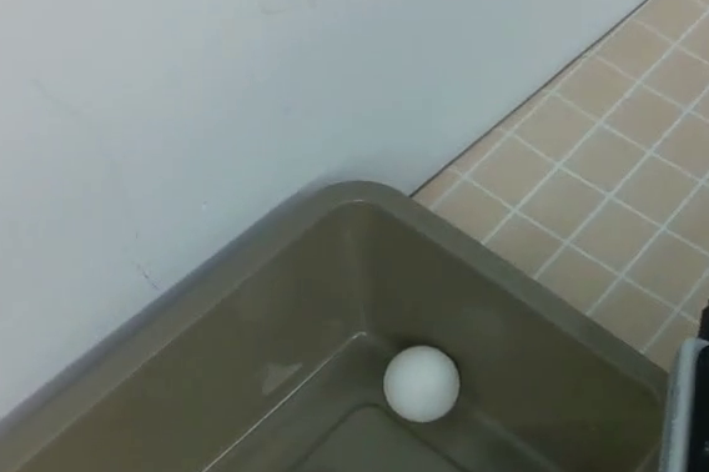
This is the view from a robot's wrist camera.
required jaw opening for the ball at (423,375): 3.9 centimetres
